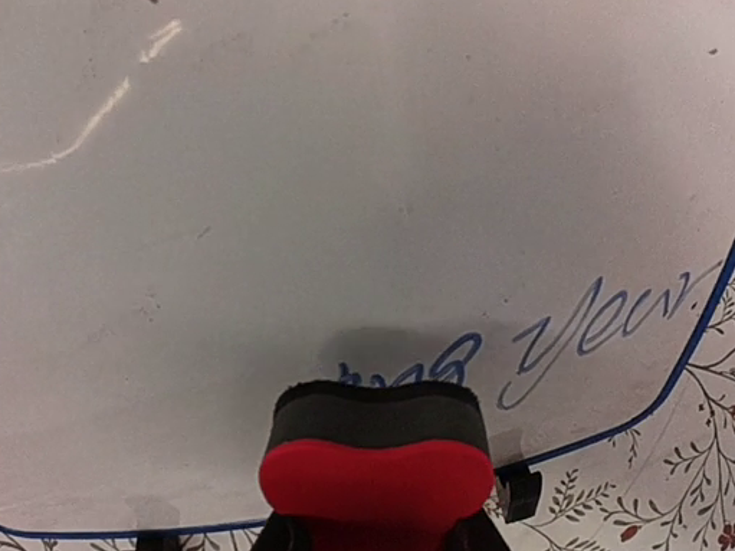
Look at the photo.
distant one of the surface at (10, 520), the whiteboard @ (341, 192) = The surface at (10, 520).
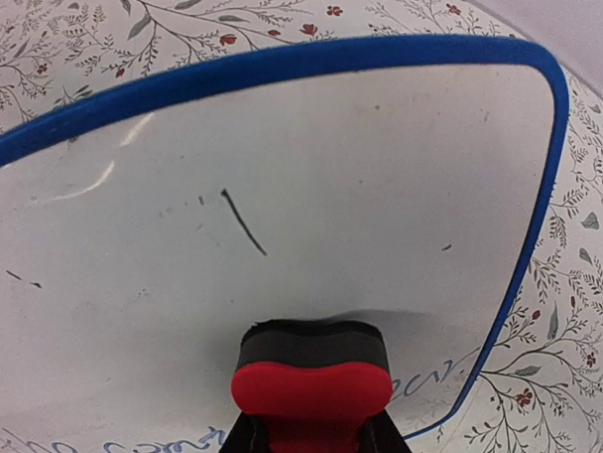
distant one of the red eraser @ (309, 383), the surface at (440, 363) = The surface at (440, 363).
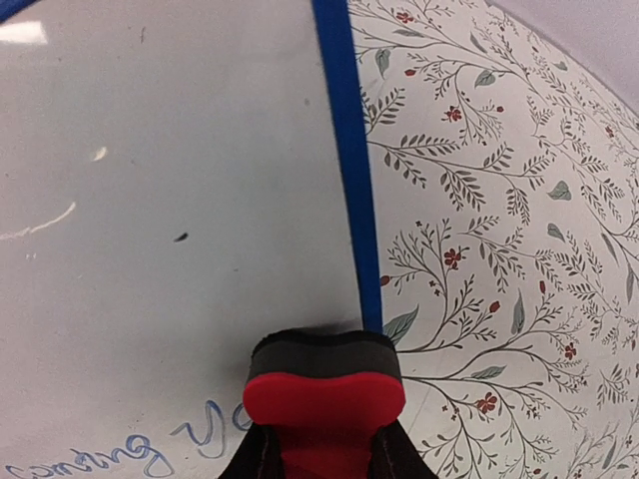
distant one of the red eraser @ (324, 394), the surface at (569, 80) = The surface at (569, 80).
